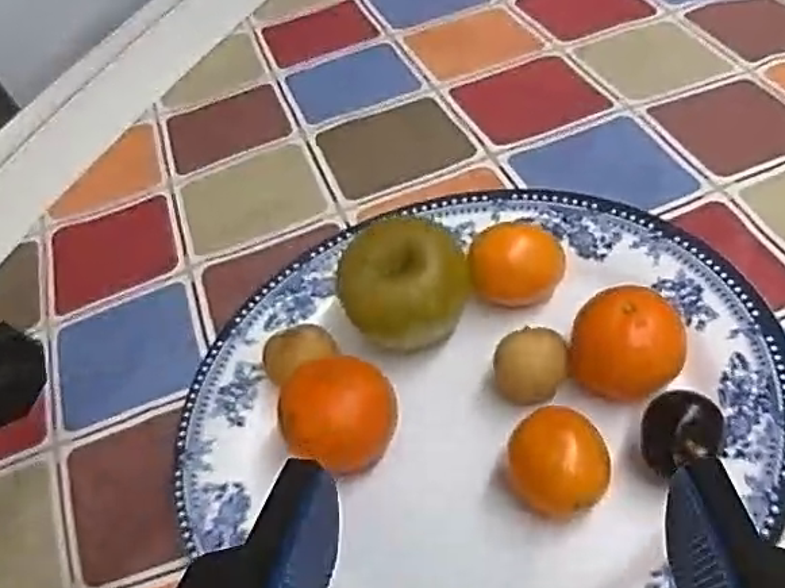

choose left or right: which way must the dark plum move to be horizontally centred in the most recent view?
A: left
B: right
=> A
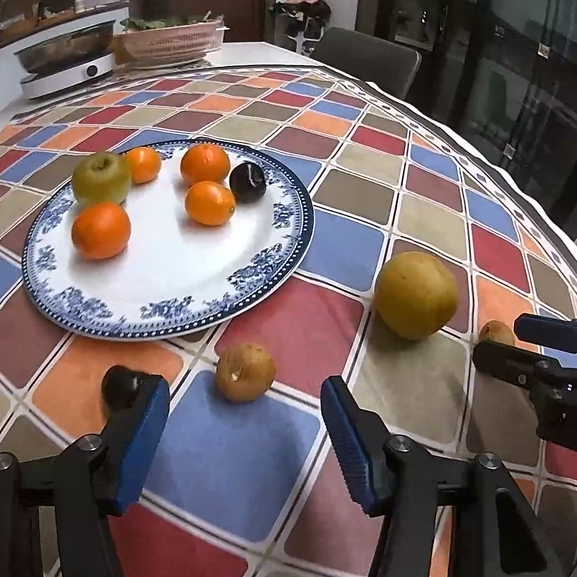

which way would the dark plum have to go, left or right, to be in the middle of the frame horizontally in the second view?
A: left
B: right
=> B
